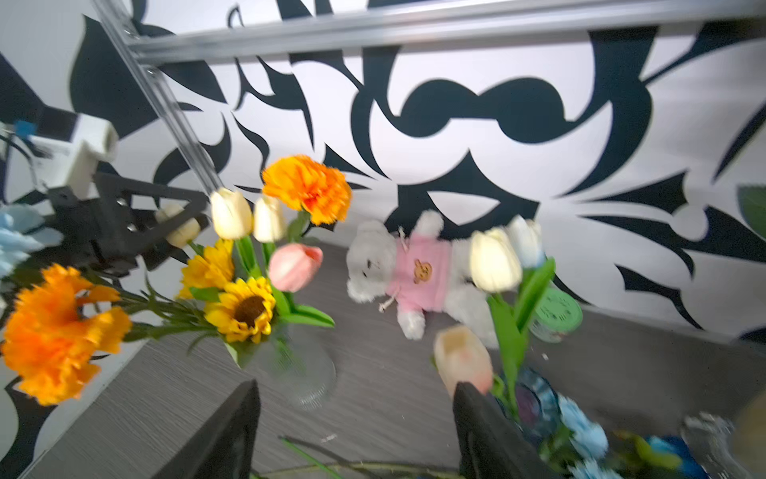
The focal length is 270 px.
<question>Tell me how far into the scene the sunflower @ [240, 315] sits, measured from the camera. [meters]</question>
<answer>Roughly 0.265 m.</answer>
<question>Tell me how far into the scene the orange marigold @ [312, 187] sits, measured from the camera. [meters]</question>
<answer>Roughly 0.223 m.</answer>
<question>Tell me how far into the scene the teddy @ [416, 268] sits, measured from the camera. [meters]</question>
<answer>Roughly 0.470 m.</answer>
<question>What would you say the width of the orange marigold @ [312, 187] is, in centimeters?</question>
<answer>Just about 4.3 cm.</answer>
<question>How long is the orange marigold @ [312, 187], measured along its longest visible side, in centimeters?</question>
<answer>7.2 cm or so.</answer>
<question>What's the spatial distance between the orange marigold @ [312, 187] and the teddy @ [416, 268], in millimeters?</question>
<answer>Around 292 mm.</answer>
